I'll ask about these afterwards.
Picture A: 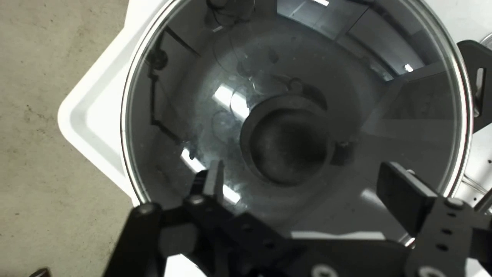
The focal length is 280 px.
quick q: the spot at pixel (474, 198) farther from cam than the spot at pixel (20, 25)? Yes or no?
No
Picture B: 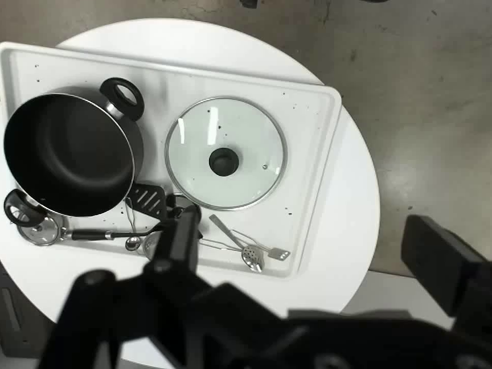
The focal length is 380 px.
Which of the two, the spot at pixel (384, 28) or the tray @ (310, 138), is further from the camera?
The spot at pixel (384, 28) is more distant.
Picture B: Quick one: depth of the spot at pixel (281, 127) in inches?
Approximately 29 inches.
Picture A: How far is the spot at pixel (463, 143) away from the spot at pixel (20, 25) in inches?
I'd say 53 inches.
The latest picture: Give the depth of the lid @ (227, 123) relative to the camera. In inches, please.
Close to 29 inches.
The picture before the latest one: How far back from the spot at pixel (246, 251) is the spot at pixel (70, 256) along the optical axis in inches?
I'd say 42 inches.
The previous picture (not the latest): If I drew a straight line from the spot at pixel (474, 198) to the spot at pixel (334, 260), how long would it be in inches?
Roughly 12 inches in a straight line.
